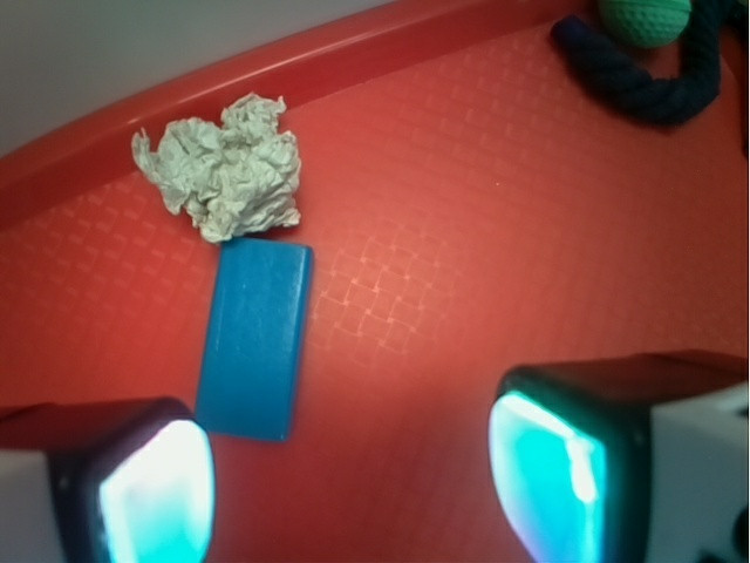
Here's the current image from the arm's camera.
Prompt: Tell me which of the crumpled paper wad @ (224,164) and the red tray @ (492,224) sits nearer to the lens.
Response: crumpled paper wad

Prompt: What's the biggest dimension of the blue block @ (256,338)? Use cm. Leave out the unit.
Response: 6.1

Prompt: Give your best guess for how wide the blue block @ (256,338) is. Use cm. Leave out the unit.
Response: 2.9

Prompt: How far off is the crumpled paper wad @ (224,164) from the red tray @ (492,224)? Use cm. Leave out the unit.
Response: 9.4

